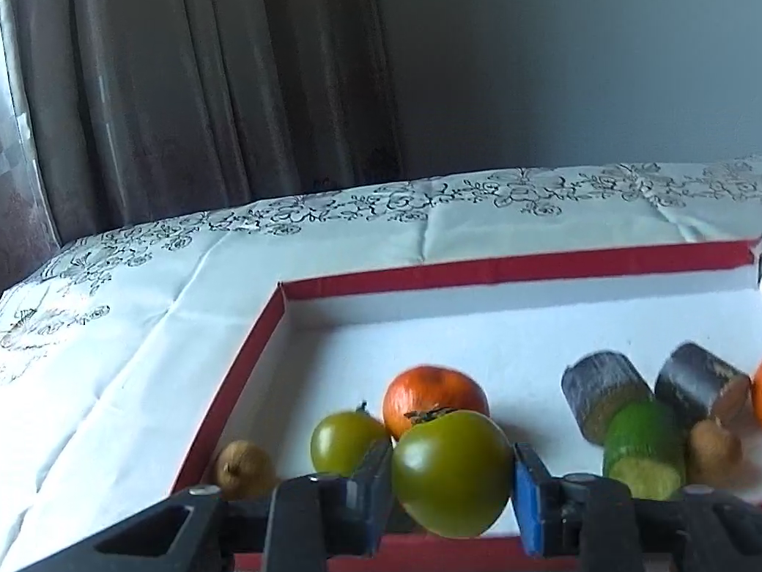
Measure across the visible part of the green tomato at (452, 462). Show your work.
True size ~ 3.3 cm
Edge pixels: (452, 412), (452, 537)
Apparent size = 537 - 412 = 125 px
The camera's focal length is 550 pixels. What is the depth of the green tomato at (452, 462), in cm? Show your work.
Depth = focal length * true size / apparent size = 550 * 3.3 / 125 = 14.5 cm
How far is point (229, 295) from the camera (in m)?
0.396
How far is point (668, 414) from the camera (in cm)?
20.6
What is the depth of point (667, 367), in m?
0.234
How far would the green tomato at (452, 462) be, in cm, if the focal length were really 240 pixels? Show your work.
Depth = focal length * true size / apparent size = 240 * 3.3 / 125 = 6.3 cm
